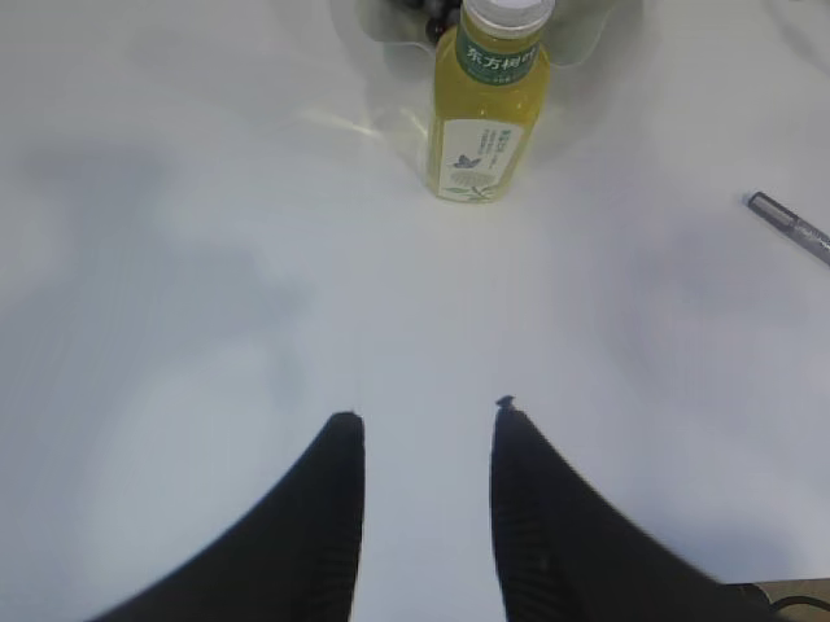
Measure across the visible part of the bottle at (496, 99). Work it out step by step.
True span ≈ 5.7 cm
Edges: (435, 95), (542, 103)
Apparent span = √((542 − 435)² + (103 − 95)²) = 107 px
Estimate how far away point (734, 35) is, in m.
0.499
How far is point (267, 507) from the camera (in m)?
0.085
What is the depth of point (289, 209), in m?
0.460
